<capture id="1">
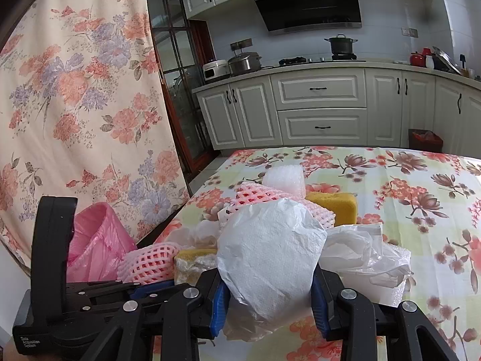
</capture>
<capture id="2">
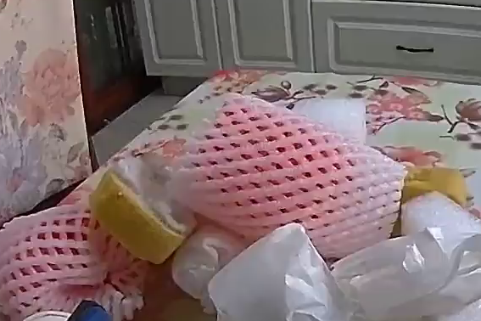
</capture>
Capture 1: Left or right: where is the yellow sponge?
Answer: Right
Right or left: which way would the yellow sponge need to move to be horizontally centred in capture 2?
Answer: Right
